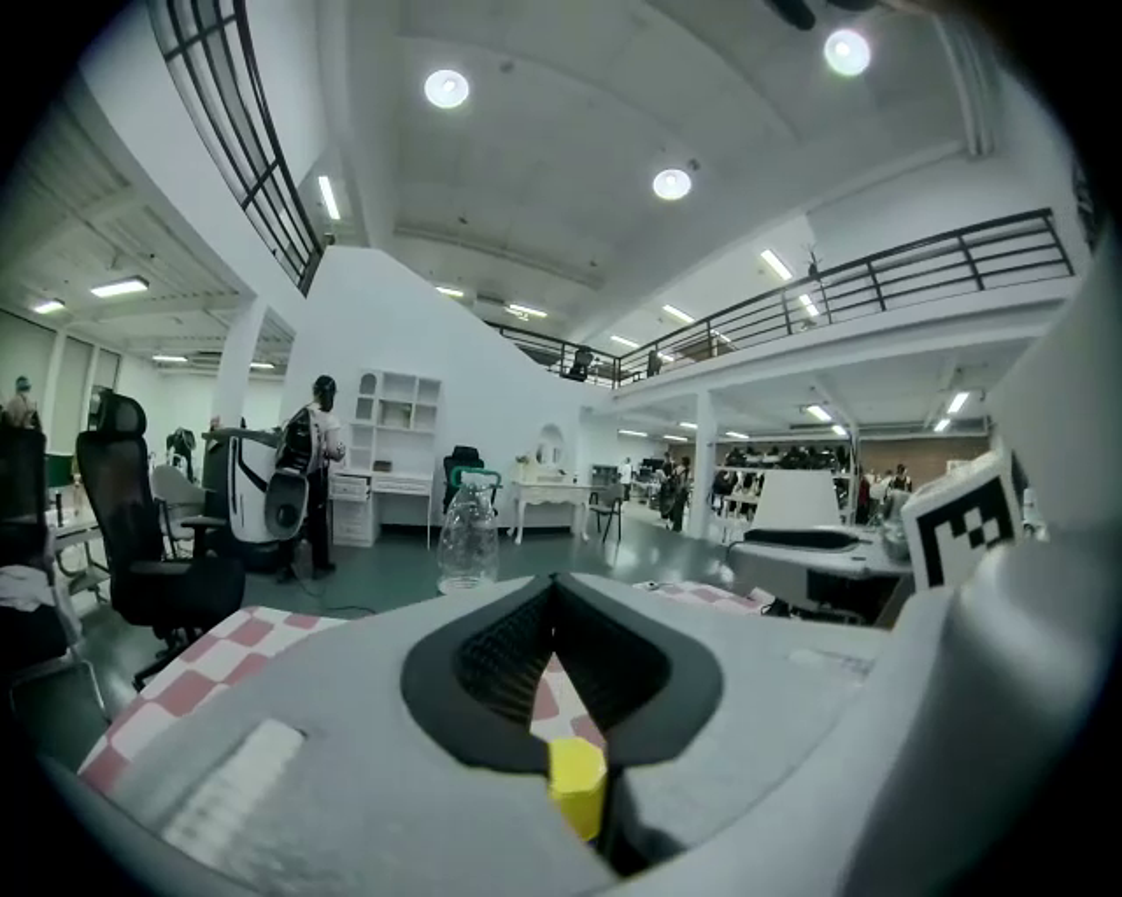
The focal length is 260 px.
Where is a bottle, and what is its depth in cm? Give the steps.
Pixel: (468, 533)
Endpoints: (442, 532), (497, 532)
Apparent span = 497 − 442 = 55 px
Real span ≈ 7.3 cm
Distance from the camera = focal length × real span ÷ apparent span = 260 × 7.3 ÷ 55 = 34.5 cm
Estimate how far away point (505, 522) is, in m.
3.40
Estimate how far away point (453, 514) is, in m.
0.34
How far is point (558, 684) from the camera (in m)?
0.33
